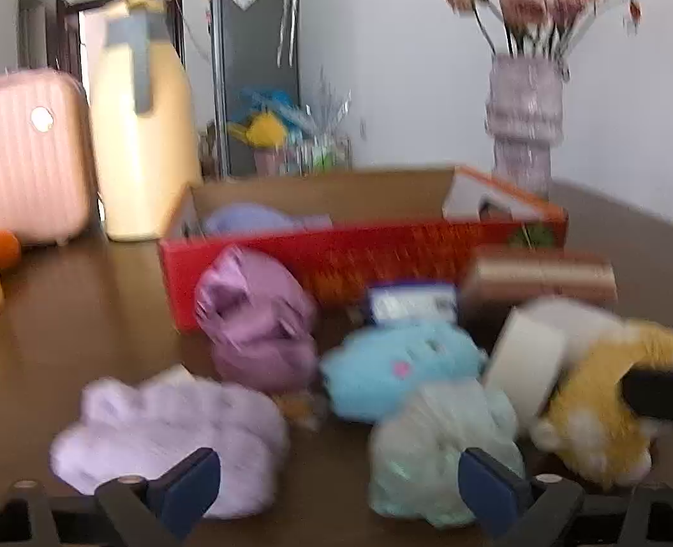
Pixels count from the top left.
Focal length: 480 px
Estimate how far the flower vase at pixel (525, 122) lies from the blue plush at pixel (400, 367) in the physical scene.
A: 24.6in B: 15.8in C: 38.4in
A
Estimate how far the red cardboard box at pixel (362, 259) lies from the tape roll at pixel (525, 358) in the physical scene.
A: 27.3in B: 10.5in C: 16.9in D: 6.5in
D
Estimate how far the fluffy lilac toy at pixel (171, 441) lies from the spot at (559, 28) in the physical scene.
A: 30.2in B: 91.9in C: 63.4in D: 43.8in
A
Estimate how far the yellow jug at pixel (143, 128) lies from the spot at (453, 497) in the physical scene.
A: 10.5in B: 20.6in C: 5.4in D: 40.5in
B
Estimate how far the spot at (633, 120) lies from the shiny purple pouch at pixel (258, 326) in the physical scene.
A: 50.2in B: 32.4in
B
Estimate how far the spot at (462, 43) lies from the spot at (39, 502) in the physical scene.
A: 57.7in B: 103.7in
A
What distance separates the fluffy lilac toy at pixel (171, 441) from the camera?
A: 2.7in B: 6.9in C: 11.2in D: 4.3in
B
